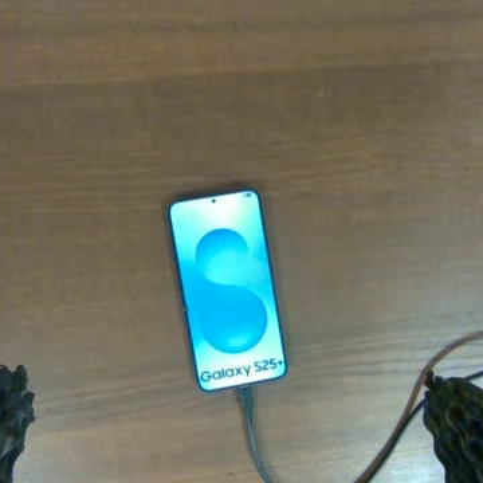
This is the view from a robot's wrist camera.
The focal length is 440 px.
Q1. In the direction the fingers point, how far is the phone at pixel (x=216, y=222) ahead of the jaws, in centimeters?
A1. 25.4 centimeters

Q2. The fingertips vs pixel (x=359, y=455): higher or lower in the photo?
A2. higher

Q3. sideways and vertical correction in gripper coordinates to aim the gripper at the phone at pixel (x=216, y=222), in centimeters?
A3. left by 1.6 centimeters, down by 6.8 centimeters

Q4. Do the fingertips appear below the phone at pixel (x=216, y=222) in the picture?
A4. yes

